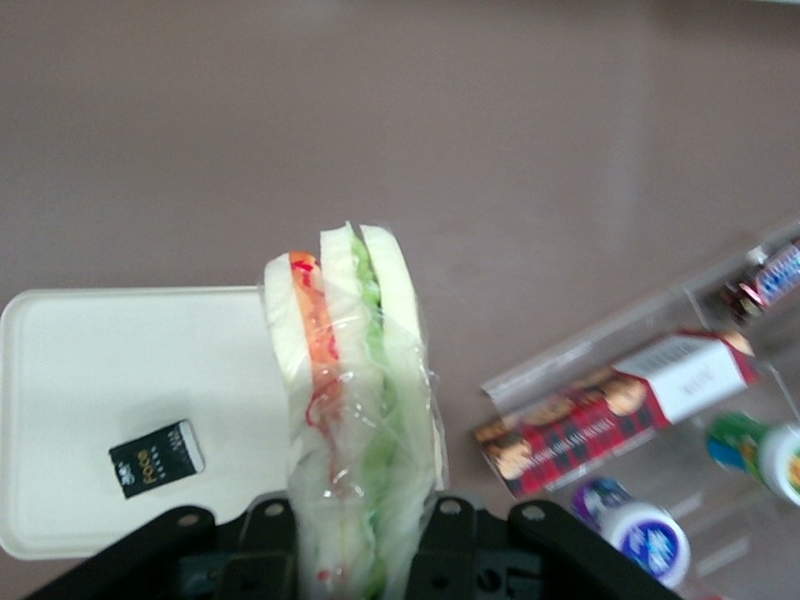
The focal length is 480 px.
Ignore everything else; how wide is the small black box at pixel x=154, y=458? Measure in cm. About 5.2 cm across.
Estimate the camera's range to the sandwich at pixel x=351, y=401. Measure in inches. Close to 4.8 in.
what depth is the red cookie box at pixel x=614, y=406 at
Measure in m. It's about 0.400 m away.
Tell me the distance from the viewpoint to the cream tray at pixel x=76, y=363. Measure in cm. It's roughly 49.6 cm from the lens.
